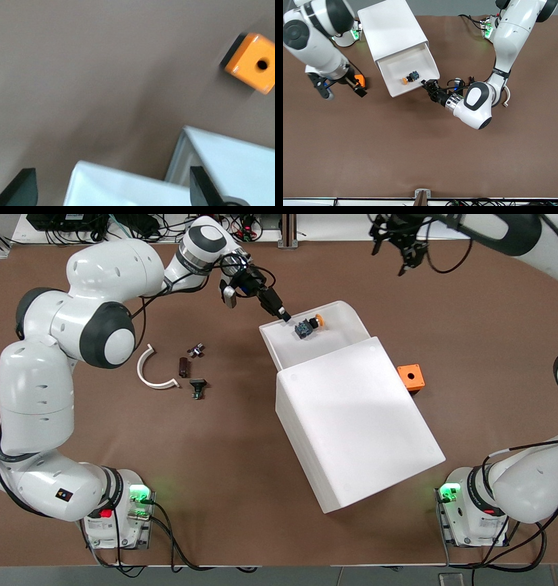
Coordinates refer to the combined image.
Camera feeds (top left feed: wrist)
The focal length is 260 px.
Prompt: In the gripper frame, how far must I translate up or down so I'm aligned with the drawer @ (115, 204)? (in mm) Just the number. Positive means down.
Response: 105

Prompt: How far away does the drawer @ (115, 204) sit from the point where this was shot? (in mm) Just the number.
Response: 303

